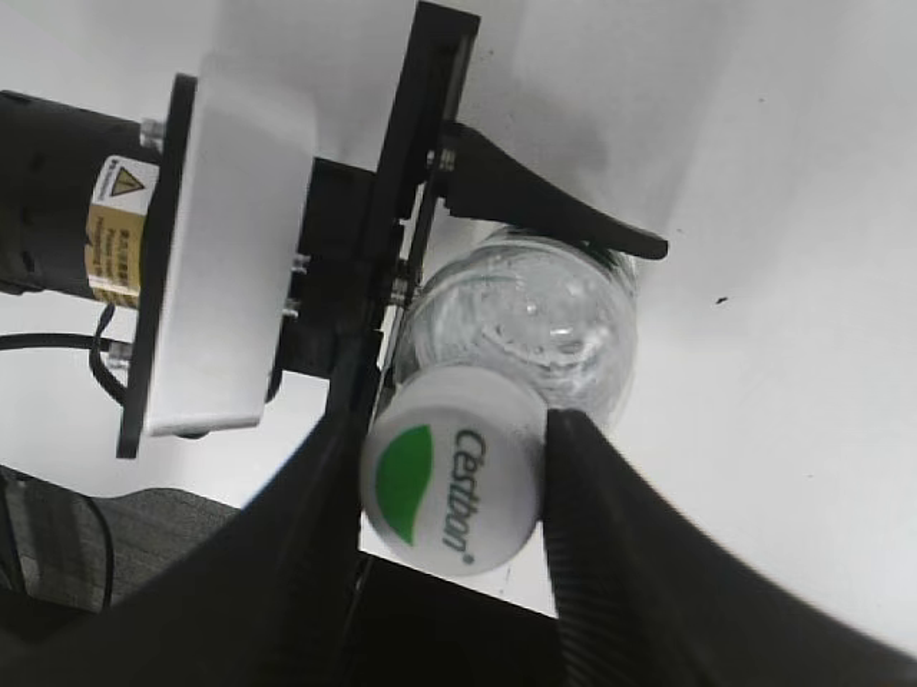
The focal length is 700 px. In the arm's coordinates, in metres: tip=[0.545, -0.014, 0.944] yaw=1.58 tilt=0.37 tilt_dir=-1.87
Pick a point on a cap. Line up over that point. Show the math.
Cap: pixel (454, 467)
Going straight down, the gripper lands at: (455, 464)
Gap right in the picture ≈ 0.005 m
Gap up in the picture ≈ 0.008 m
Picture right, in the arm's axes = (cos(yaw), sin(yaw)) = (cos(1.58), sin(1.58)) = (-0.009, 1.000)
Picture up, in the arm's axes = (-sin(yaw), cos(yaw)) = (-1.000, -0.009)
Move = gap right × picture right + gap up × picture up = 0.005 × (-0.009, 1.000) + 0.008 × (-1.000, -0.009) = (-0.008, 0.005) m
Goal = tip + move = (0.545, -0.014) + (-0.008, 0.005) = (0.537, -0.009) m
Length of the move = √((-0.008)² + 0.005²) = 0.009 m
Lined up before the move (within 0.02 m)? 0.009 < 0.02, so yes
